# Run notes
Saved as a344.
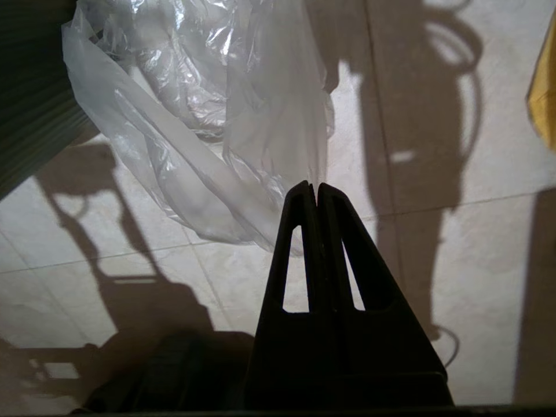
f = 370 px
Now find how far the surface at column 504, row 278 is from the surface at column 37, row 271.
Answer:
approximately 76.5 cm
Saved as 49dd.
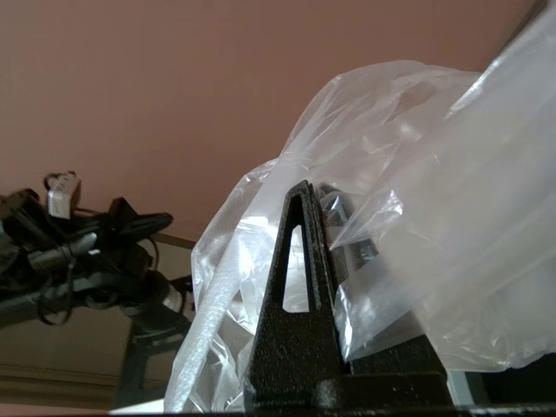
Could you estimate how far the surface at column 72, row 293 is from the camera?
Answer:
approximately 51.0 cm
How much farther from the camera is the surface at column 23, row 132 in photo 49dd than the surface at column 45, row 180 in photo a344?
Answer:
11.8 cm
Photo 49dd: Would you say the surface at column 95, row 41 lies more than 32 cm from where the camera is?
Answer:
yes
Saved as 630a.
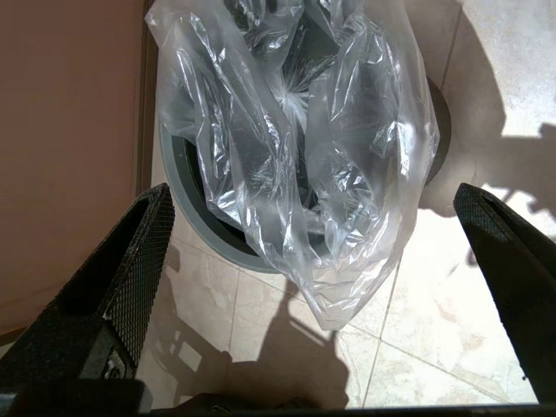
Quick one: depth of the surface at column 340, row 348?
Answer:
approximately 63.4 cm
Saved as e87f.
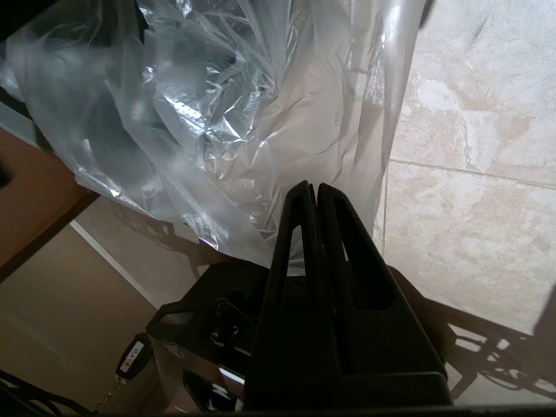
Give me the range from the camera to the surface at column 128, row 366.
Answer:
approximately 52.2 cm
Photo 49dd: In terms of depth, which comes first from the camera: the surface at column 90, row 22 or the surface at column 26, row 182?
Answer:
the surface at column 90, row 22
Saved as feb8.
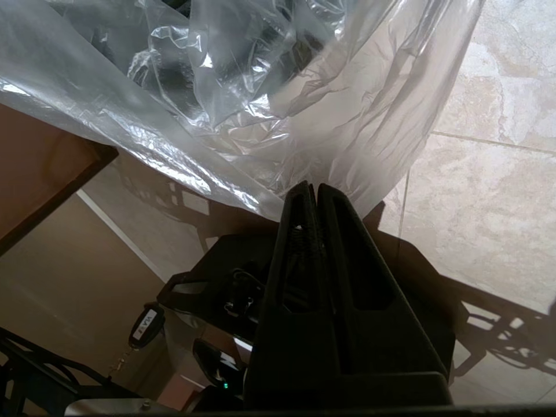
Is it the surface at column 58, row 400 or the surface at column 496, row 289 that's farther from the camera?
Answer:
the surface at column 496, row 289
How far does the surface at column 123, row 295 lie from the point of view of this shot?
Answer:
approximately 122.7 cm
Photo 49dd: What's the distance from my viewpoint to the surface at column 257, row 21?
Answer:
approximately 58.5 cm
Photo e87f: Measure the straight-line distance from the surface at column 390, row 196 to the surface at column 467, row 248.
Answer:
approximately 12.4 cm
